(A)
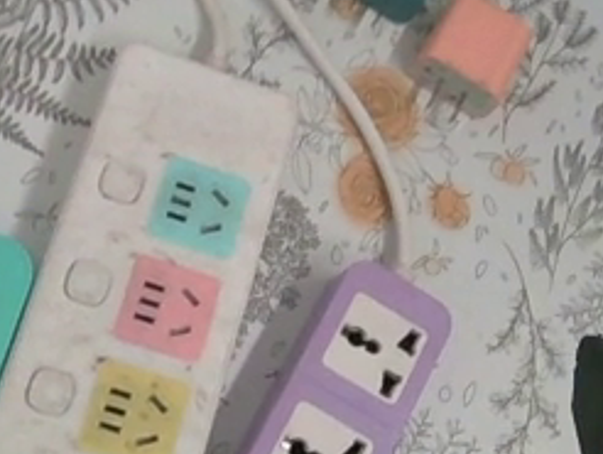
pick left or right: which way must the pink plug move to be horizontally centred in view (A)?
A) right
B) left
B) left
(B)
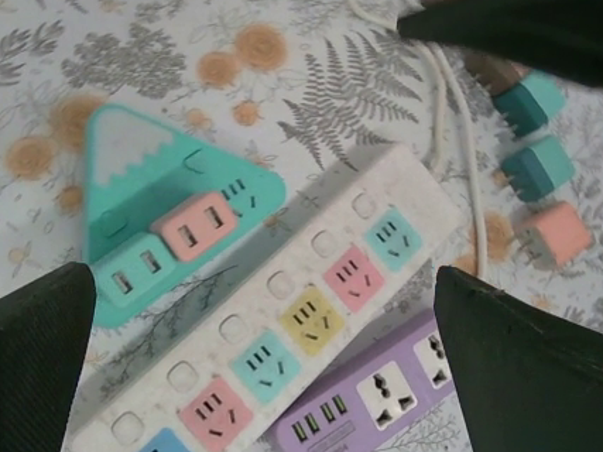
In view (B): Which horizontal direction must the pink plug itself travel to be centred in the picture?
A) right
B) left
A) right
